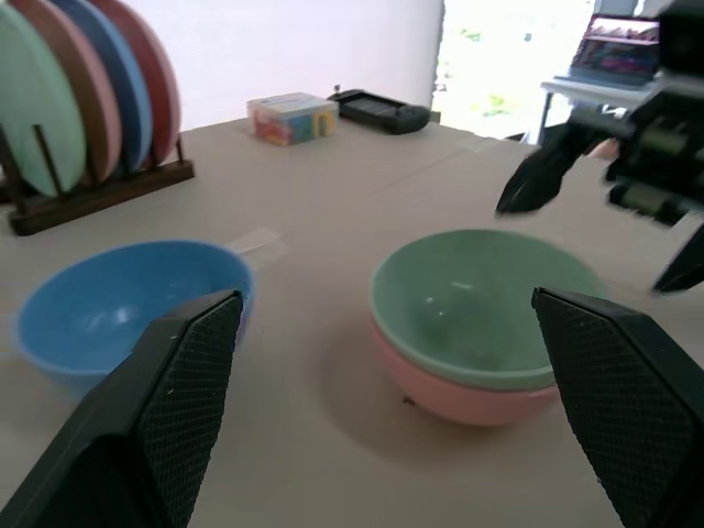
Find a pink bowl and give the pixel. [463, 398]
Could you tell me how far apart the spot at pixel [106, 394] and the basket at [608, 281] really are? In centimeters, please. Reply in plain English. I can't spot any basket.
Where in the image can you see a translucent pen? I can't answer that: there isn't a translucent pen in the photo.
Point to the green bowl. [468, 296]
